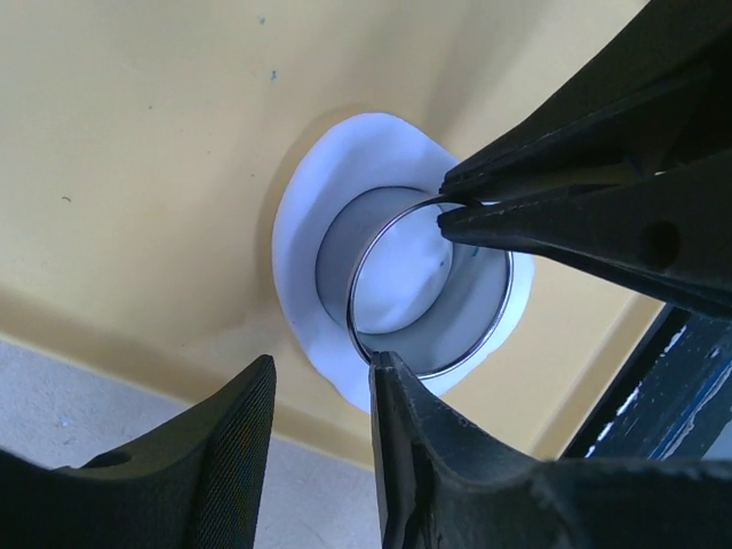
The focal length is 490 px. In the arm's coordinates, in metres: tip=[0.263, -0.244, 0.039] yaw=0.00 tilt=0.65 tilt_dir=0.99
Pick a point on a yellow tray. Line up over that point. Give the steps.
Yellow tray: pixel (89, 130)
Spot straight below the gripper: (304, 328)
Error right in the image ~ -0.057 m
Error up in the image ~ 0.066 m
Image right, in the arm's axes = (cos(yaw), sin(yaw)) = (cos(0.00), sin(0.00)) = (1.000, 0.000)
Image up, in the arm's axes = (-sin(yaw), cos(yaw)) = (0.000, 1.000)
Move = error right * image right + error up * image up = -0.057 * (1.000, 0.000) + 0.066 * (0.000, 1.000) = (-0.057, 0.066) m
Target = tip + move = (0.263, -0.244) + (-0.057, 0.066) = (0.206, -0.178) m
Length of the move = sqrt((-0.057)**2 + 0.066**2) = 0.087 m
Already lined up (within 0.02 m)? 0.087 >= 0.02, so no
